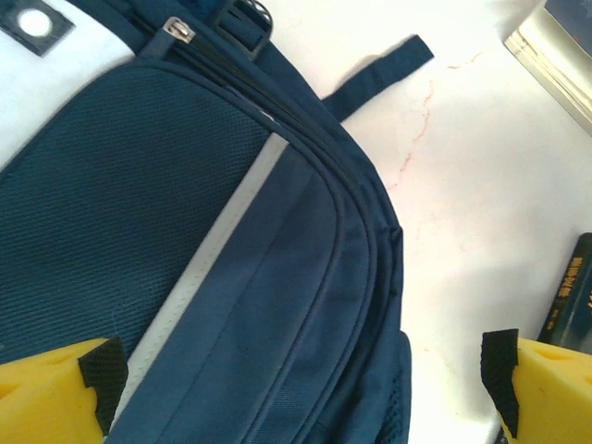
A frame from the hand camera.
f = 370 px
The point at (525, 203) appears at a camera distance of 12.0 in.
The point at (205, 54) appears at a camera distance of 8.1 in.
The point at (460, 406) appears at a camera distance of 10.4 in.
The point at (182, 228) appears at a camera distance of 6.8 in.
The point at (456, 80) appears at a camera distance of 12.1 in.
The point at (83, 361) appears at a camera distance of 3.1 in.
